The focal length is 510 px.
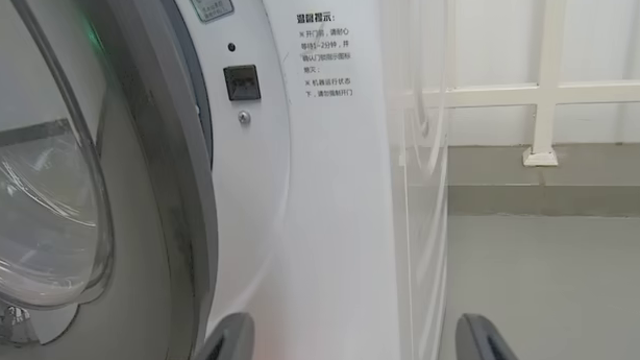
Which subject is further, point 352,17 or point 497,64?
point 497,64

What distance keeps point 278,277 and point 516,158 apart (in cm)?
102.0

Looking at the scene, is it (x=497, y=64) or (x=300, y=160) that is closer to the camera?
(x=300, y=160)

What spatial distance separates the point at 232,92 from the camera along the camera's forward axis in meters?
0.368

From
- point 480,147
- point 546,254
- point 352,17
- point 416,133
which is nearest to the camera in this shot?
point 352,17

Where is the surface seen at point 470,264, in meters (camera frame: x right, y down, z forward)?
(0.298, 0.166, 1.004)

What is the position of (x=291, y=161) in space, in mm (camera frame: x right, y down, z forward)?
(-20, -12, 357)

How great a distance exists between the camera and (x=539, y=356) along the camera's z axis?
2.420 ft

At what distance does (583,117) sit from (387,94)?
113.0 cm

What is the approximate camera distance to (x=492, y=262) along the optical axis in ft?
3.290

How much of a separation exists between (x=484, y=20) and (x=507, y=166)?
0.328 metres

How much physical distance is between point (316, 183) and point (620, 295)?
745 millimetres

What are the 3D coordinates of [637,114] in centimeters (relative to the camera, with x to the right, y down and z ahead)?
(75.8, -15.7, 125.0)

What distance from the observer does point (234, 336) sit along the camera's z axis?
0.319 feet

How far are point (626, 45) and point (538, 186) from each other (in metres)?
0.364

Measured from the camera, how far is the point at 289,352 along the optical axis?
1.382 feet

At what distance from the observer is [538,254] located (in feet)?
3.322

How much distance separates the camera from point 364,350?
0.399 m

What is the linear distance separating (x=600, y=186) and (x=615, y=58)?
11.81 inches

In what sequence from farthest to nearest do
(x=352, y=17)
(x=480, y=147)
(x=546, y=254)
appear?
1. (x=480, y=147)
2. (x=546, y=254)
3. (x=352, y=17)

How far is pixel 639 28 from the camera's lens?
1160mm

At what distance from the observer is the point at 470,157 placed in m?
1.307
